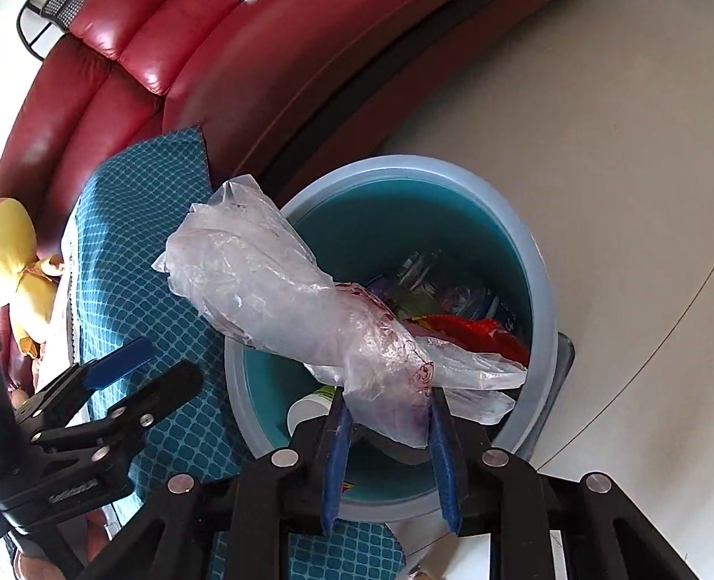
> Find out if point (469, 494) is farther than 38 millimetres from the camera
yes
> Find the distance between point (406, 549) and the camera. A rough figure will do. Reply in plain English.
Around 542 millimetres.
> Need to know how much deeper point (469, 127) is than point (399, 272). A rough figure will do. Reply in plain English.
Close to 372 millimetres.
